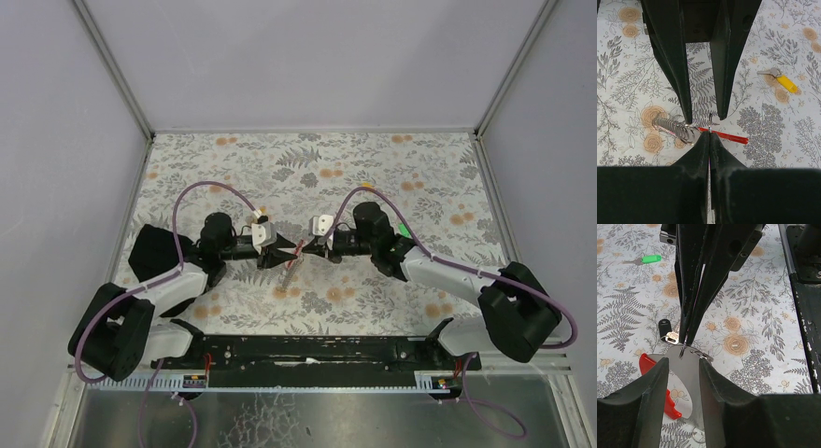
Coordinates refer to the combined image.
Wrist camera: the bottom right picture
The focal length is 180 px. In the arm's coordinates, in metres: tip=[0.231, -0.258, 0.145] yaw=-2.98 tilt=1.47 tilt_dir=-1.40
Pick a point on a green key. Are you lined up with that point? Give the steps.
Green key: at (651, 259)
Spot straight below the gripper: (686, 381)
Error right in the image ≈ -0.089 m
Error up in the image ≈ 0.327 m
Image right, in the arm's axes = (cos(yaw), sin(yaw)) = (cos(-2.98), sin(-2.98)) = (-0.987, -0.161)
Image up, in the arm's axes = (-sin(yaw), cos(yaw)) = (0.161, -0.987)
Move = error right × image right + error up × image up = -0.089 × (-0.987, -0.161) + 0.327 × (0.161, -0.987) = (0.140, -0.308) m
Target = tip + move = (0.231, -0.258) + (0.140, -0.308) = (0.371, -0.566) m
Length of the move = √(0.140² + (-0.308)²) = 0.338 m
Lined up (within 0.02 m)? 0.338 ≥ 0.02, so no
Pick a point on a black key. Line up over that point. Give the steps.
Black key: at (663, 328)
Spot straight below the gripper: (686, 381)
Error right in the image ≈ -0.047 m
Error up in the image ≈ 0.129 m
Image right, in the arm's axes = (cos(yaw), sin(yaw)) = (cos(-2.98), sin(-2.98)) = (-0.987, -0.161)
Image up, in the arm's axes = (-sin(yaw), cos(yaw)) = (0.161, -0.987)
Move = error right × image right + error up × image up = -0.047 × (-0.987, -0.161) + 0.129 × (0.161, -0.987) = (0.067, -0.120) m
Target = tip + move = (0.231, -0.258) + (0.067, -0.120) = (0.298, -0.378) m
Length of the move = √(0.067² + (-0.120)²) = 0.137 m
Lined up before the move (within 0.02 m)? 0.137 ≥ 0.02, so no
